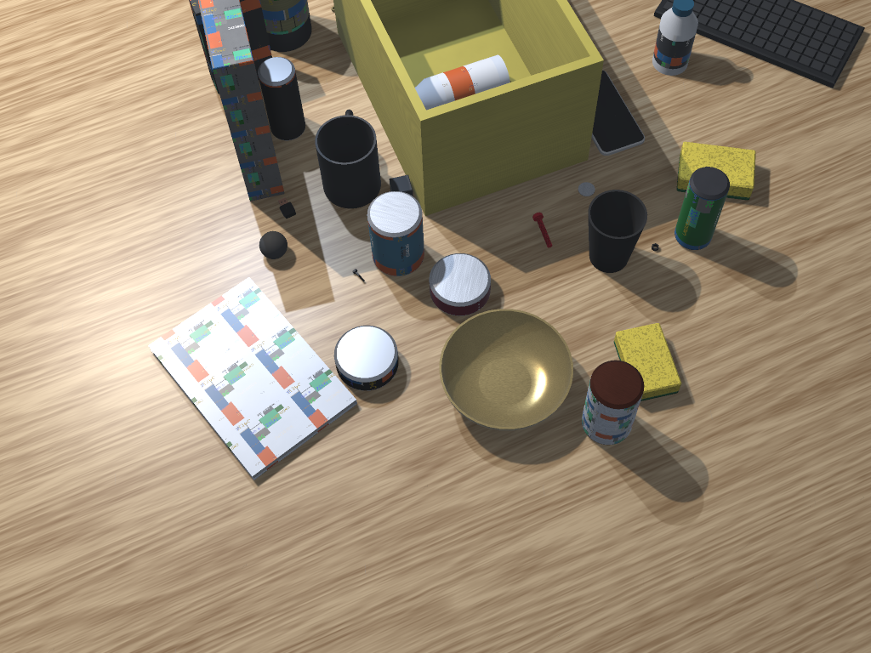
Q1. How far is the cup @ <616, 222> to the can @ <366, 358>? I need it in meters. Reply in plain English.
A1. The 3D distance between the cup @ <616, 222> and the can @ <366, 358> comes to 0.40 m.

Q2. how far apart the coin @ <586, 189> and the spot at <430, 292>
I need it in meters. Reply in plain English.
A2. The distance from the coin @ <586, 189> to the spot at <430, 292> is 0.29 m.

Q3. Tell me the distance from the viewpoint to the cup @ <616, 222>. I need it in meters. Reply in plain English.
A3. The distance from the camera to the cup @ <616, 222> comes out to 1.62 m.

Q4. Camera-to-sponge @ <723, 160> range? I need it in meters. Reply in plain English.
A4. The distance between the lens and the sponge @ <723, 160> is 1.68 m.

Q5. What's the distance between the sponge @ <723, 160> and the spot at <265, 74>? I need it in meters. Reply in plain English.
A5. The distance from the sponge @ <723, 160> to the spot at <265, 74> is 0.67 m.

